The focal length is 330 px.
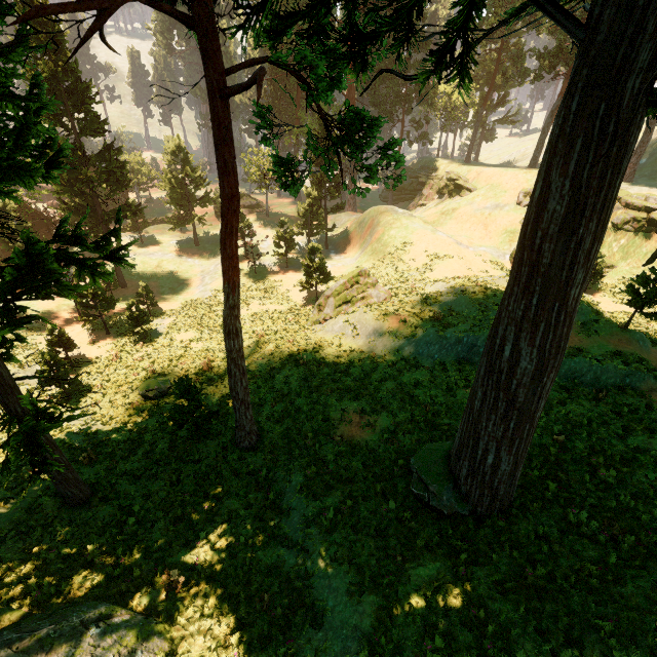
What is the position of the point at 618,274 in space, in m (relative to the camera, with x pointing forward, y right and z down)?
(29.89, 26.39, -4.90)

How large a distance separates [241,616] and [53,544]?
676 cm

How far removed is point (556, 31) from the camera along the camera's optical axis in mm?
42375

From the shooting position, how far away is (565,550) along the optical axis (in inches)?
341

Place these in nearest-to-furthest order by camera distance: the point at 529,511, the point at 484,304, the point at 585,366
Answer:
the point at 529,511 → the point at 585,366 → the point at 484,304

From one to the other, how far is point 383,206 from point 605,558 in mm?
41776

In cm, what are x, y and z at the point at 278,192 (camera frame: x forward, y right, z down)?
(7025, -1065, -2909)

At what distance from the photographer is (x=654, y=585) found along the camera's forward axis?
771 cm

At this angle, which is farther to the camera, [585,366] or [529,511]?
[585,366]

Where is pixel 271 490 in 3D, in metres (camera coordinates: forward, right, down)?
(11.73, -2.03, 5.77)

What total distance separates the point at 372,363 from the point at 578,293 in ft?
41.8

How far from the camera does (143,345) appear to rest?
26016 millimetres

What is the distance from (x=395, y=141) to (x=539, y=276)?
16.5 feet

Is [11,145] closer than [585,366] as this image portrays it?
Yes

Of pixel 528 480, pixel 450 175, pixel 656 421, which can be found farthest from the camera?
pixel 450 175

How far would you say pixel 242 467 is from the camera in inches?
529

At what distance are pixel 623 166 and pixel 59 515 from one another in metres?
18.0

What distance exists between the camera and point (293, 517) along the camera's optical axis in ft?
35.4

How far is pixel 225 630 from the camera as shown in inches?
317

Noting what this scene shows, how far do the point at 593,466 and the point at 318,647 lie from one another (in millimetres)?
9852

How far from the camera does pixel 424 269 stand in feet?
109

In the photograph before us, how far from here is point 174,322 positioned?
95.3ft

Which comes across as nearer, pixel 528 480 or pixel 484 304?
pixel 528 480
